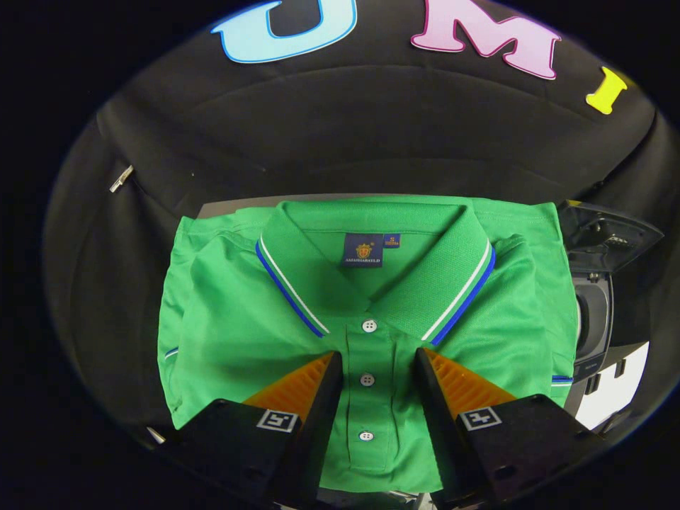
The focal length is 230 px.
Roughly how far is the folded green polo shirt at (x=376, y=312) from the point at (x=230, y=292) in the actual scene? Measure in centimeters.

11.9 centimeters.

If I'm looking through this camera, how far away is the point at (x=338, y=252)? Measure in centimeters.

18.1 centimeters.

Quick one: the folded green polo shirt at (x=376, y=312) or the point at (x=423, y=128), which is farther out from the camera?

The point at (x=423, y=128).

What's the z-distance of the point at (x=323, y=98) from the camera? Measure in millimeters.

441 millimeters.

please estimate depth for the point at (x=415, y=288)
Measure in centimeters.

14.7 centimeters.

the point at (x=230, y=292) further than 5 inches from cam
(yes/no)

Yes.

